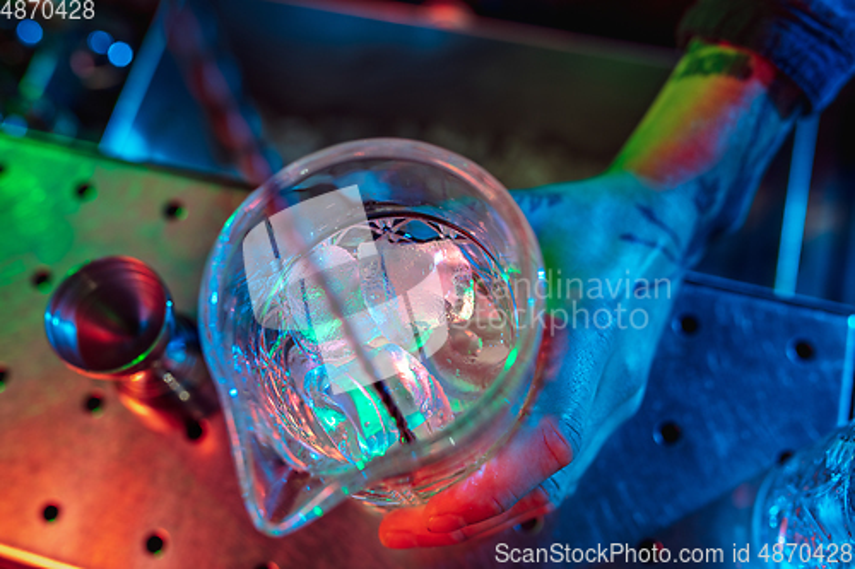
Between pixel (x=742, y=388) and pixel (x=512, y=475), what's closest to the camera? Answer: Pixel (x=512, y=475)
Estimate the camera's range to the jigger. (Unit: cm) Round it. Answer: 24 cm
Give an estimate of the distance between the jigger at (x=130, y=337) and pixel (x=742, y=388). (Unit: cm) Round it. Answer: 21 cm
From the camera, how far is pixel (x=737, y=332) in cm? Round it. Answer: 27 cm
